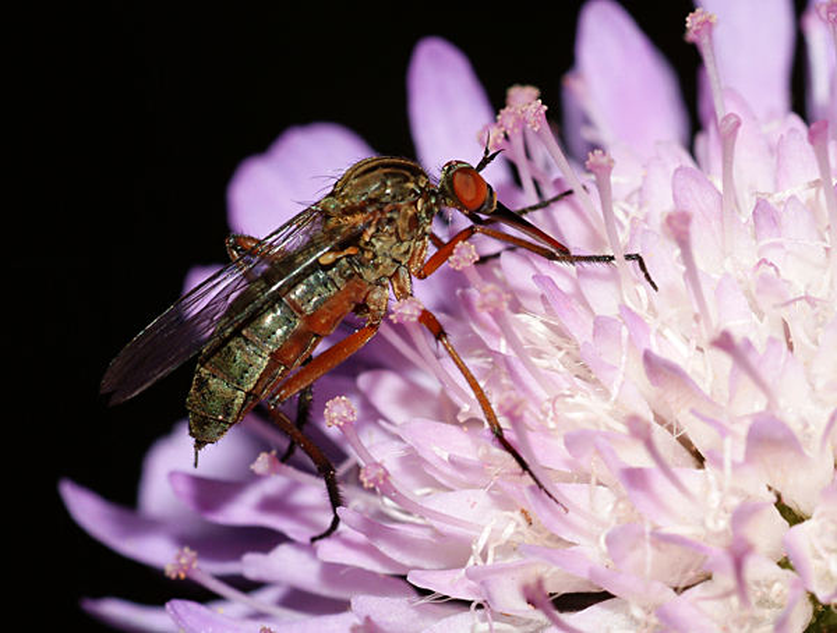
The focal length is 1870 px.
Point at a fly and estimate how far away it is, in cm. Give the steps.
Pixel: (324, 293)
Edge pixels: (110, 402), (567, 193)
Apparent span = sqrt((567 - 110)^2 + (402 - 193)^2) = 503 px
True span ≈ 1.1 cm
Depth = focal length * true span / apparent span = 1870 * 1.1 / 503 = 4.1 cm
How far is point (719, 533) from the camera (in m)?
0.037
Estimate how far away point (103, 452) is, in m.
0.056
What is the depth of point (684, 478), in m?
0.038
